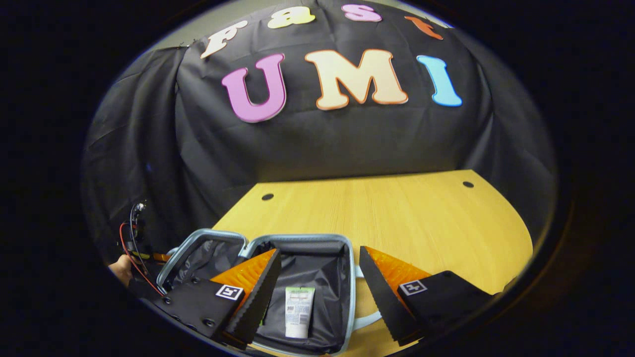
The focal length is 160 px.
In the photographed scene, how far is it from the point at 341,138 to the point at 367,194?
0.259m

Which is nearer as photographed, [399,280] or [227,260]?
[399,280]

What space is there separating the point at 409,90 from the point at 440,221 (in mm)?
556

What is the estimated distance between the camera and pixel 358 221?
0.431 m

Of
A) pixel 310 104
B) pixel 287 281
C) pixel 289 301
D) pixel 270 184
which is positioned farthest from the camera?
pixel 270 184

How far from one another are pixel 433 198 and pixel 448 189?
0.385 ft

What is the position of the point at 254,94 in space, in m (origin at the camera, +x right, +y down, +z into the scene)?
(-0.247, -0.392, 0.495)

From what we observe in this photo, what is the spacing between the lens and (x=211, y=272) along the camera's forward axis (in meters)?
0.258

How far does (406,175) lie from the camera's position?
621mm

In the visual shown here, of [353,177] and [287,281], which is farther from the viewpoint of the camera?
[353,177]

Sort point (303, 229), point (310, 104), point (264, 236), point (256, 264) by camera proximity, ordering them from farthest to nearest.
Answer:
point (310, 104)
point (303, 229)
point (264, 236)
point (256, 264)

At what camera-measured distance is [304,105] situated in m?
0.521

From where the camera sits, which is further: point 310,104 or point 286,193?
point 286,193

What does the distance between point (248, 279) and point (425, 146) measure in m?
0.735

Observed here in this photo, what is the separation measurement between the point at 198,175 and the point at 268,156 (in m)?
0.411

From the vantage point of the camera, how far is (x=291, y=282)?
0.271 m

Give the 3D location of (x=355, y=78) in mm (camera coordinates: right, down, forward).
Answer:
(145, -446, 456)

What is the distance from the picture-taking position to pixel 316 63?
43.5cm

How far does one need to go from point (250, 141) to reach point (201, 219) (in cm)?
56.6

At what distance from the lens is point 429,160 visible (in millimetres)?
573

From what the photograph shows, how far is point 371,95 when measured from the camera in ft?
1.583

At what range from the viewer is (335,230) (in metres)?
0.411

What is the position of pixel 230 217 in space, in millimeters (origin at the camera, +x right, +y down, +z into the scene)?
(-340, 156, 545)
